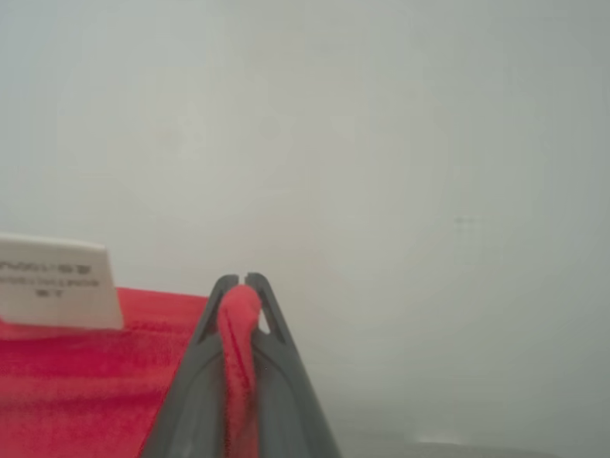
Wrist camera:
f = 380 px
> how far is the spot at (204, 206) from the spot at (547, 200) in real life
Measure in m.
~0.377 m
> Determine the distance from the spot at (80, 166) to the spot at (333, 222). Measure in m.
~0.302 m
> Give me the depth of the spot at (80, 166). Measure in m.
~0.416 m
> In three-dimensional space, how far apart are the spot at (587, 55) and the spot at (179, 93)? Measure in m.
~0.408 m
> How far away does the spot at (333, 222) sit from the point where this was shot? Measure in m.
~0.437 m
> How far is the spot at (587, 55) from me, looking through this camera? Measure in m.
~0.397 m
> The spot at (187, 110) — depth? Measure in m.
~0.406 m
